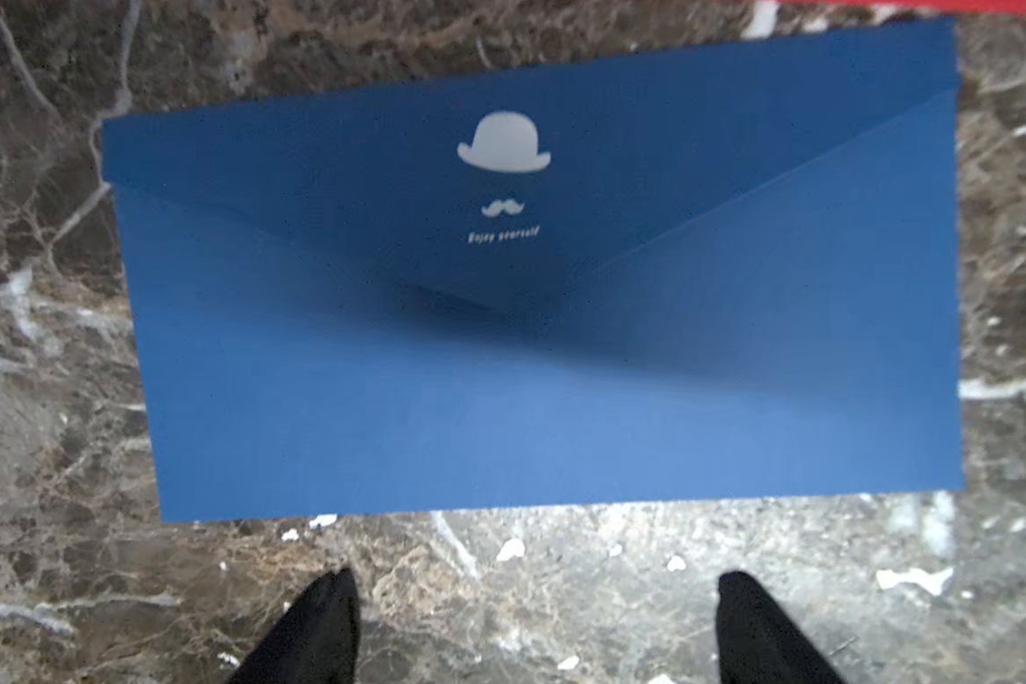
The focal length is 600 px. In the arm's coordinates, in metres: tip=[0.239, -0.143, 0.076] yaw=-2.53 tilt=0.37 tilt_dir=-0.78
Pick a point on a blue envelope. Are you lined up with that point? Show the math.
Blue envelope: at (543, 372)
Going straight down, the gripper lands at: (538, 433)
Offset right in the picture ≈ 0.001 m
Offset up in the picture ≈ 0.015 m
Picture right, in the arm's axes = (cos(yaw), sin(yaw)) = (cos(-2.53), sin(-2.53)) = (-0.819, -0.574)
Picture up, in the arm's axes = (-sin(yaw), cos(yaw)) = (0.574, -0.819)
Move = offset right × picture right + offset up × picture up = 0.001 × (-0.819, -0.574) + 0.015 × (0.574, -0.819) = (0.008, -0.013) m
Goal = tip + move = (0.239, -0.143) + (0.008, -0.013) = (0.247, -0.156) m
Distance to move = √(0.008² + (-0.013)²) = 0.015 m
Lined up (within 0.02 m)? 0.015 < 0.02, so yes
